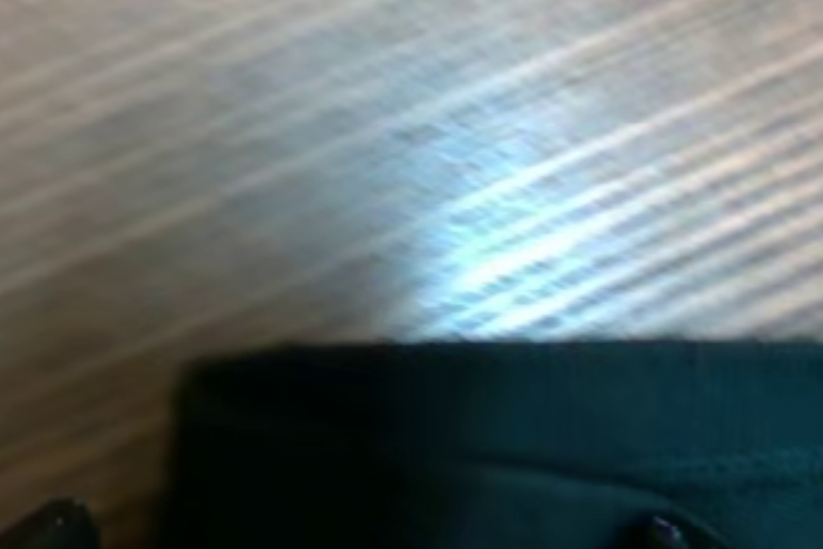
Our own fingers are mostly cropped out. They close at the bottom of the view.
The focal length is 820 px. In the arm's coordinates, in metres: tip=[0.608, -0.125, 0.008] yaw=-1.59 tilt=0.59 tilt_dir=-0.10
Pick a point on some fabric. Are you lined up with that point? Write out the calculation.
Fabric: at (416, 482)
Where the gripper would land: (363, 535)
Offset right in the image ≈ 0.007 m
Offset up in the image ≈ 0.006 m
Image right, in the arm's axes = (cos(yaw), sin(yaw)) = (cos(-1.59), sin(-1.59)) = (-0.019, -1.000)
Image up, in the arm's axes = (-sin(yaw), cos(yaw)) = (1.000, -0.019)
Move = offset right · image right + offset up · image up = 0.007 · (-0.019, -1.000) + 0.006 · (1.000, -0.019) = (0.006, -0.007) m
New position = tip + move = (0.608, -0.125) + (0.006, -0.007) = (0.614, -0.132) m
Distance to move = √(0.006² + (-0.007)²) = 0.009 m
Lined up (within 0.02 m)? 0.009 < 0.02, so yes
